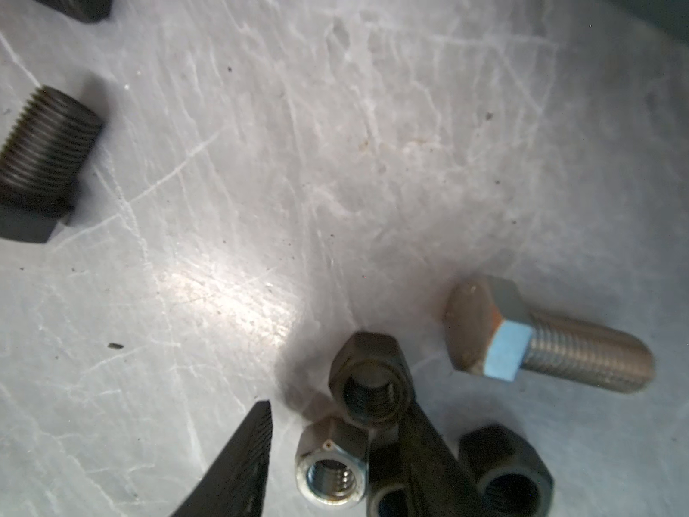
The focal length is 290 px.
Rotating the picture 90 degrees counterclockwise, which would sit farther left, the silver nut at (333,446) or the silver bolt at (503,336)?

The silver bolt

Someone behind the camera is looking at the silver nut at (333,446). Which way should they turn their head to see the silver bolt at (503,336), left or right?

Right

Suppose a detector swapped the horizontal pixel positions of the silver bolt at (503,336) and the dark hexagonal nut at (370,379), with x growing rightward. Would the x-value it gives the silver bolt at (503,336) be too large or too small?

Too small

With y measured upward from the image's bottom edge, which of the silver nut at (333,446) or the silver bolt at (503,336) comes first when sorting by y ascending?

The silver nut

